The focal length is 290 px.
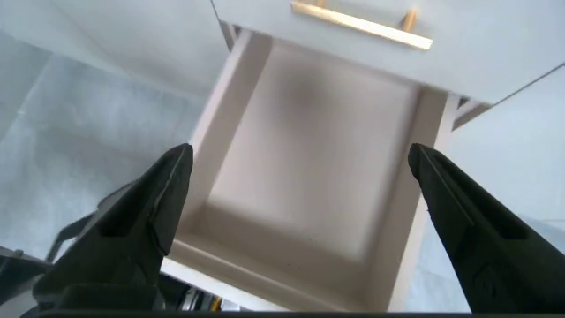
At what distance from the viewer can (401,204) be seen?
0.470 m

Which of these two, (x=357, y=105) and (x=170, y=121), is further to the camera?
(x=170, y=121)

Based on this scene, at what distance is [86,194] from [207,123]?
718 mm

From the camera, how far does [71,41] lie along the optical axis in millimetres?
701

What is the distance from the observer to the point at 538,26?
240mm

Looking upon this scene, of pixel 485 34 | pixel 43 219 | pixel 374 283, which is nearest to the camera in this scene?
pixel 485 34

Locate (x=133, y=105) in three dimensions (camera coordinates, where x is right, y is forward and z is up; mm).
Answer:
(-490, 954, 172)

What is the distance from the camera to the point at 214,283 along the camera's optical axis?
0.349m

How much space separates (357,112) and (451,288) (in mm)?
614

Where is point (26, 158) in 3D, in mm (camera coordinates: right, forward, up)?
(-861, 962, -5)

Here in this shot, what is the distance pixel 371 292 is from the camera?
0.464 meters

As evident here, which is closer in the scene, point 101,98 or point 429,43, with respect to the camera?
point 429,43

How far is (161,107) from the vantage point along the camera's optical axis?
0.944m

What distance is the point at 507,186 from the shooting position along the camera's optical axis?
24.78 inches

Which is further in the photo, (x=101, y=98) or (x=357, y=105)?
(x=101, y=98)

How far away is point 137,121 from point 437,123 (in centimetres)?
87.7

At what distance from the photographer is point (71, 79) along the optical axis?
99.0 cm

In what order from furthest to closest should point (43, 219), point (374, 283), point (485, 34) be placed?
point (43, 219)
point (374, 283)
point (485, 34)

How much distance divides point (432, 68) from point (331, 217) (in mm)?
302

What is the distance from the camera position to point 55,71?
100.1 centimetres

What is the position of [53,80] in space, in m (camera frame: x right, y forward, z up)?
(-0.794, 0.995, 0.266)

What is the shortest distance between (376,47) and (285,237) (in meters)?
0.354

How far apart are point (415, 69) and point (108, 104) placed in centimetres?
96.7
